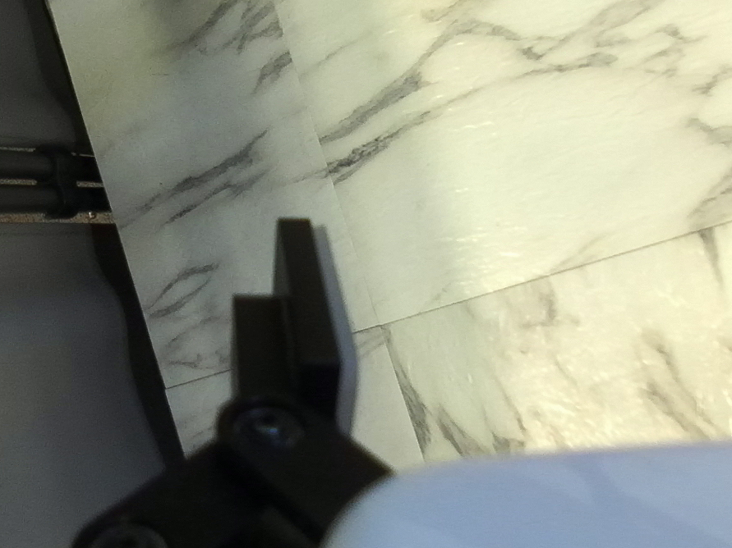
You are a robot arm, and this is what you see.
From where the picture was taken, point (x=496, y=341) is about 20.5in away.
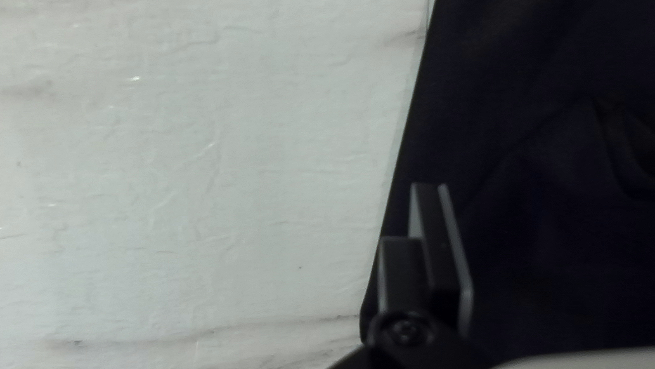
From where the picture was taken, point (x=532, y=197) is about 9.1in away.
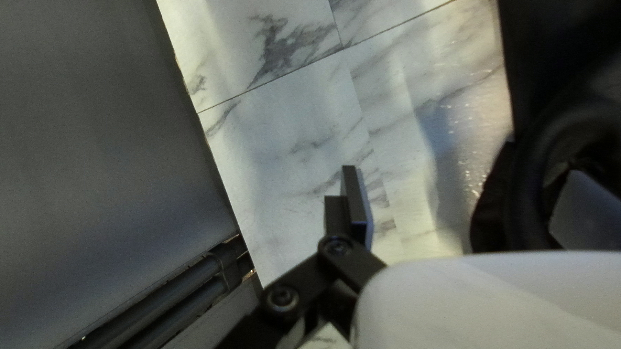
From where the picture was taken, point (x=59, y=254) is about 9.3in away.
